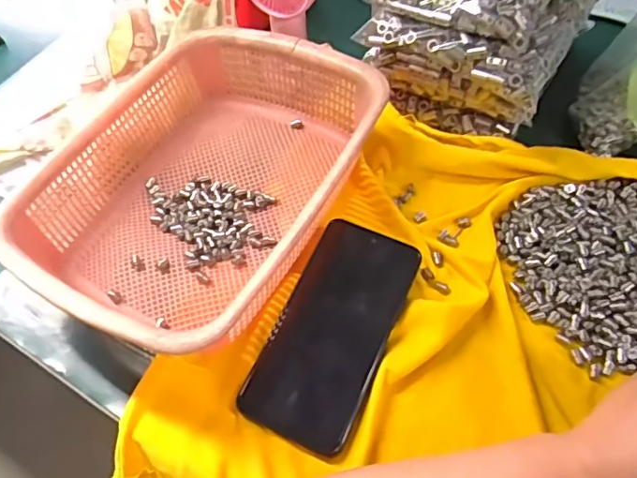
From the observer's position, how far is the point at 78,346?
0.401 meters

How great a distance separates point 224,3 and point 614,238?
0.419 meters

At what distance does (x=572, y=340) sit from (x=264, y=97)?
1.137 feet

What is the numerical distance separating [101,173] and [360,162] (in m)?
0.227

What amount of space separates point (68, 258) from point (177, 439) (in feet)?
0.615

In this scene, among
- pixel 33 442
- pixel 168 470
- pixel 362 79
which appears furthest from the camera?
pixel 33 442

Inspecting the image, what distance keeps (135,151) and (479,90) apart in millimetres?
310

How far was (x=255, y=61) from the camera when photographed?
53.7cm

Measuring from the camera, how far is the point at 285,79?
0.499 meters

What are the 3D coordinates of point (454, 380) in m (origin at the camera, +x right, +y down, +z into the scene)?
(0.094, 0.098, 0.374)

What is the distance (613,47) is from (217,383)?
17.87 inches

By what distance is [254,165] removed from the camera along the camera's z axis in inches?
19.35

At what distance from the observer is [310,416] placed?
0.355 m

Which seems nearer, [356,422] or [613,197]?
[356,422]

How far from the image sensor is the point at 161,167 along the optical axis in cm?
49.2

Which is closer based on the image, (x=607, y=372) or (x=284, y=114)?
(x=607, y=372)

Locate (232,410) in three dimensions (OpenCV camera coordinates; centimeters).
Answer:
(-5.9, 11.8, 36.3)

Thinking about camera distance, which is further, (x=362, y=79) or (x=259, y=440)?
(x=362, y=79)

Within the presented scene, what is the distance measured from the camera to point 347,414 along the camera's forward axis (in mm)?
355

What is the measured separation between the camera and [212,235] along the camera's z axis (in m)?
0.442

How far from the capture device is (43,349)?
393 mm

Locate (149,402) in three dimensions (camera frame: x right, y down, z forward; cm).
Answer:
(-11.9, 11.4, 36.7)

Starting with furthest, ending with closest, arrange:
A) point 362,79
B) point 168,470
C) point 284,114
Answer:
point 284,114, point 362,79, point 168,470
